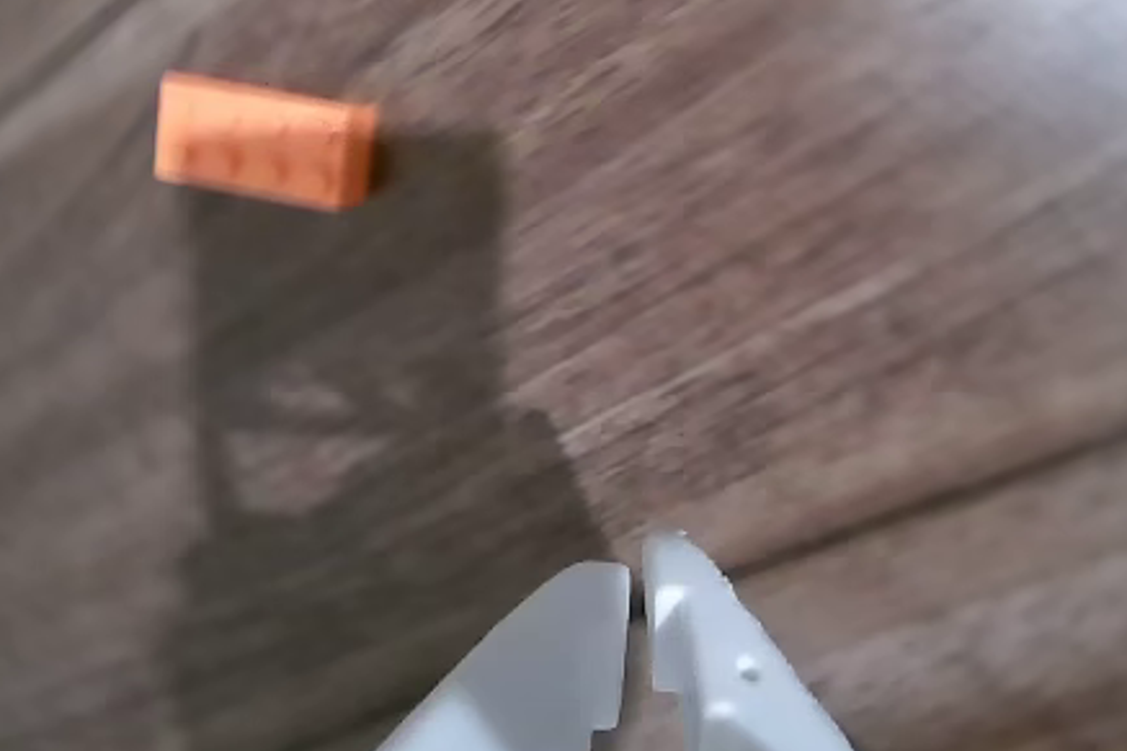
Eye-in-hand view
### How wide do my fingers need to spread to hold the block at x=266, y=138?
0.018m

### Camera-to-table at x=1017, y=83 range?
0.129m

### What's the span of the block at x=266, y=138 along its longest direction?
0.038m

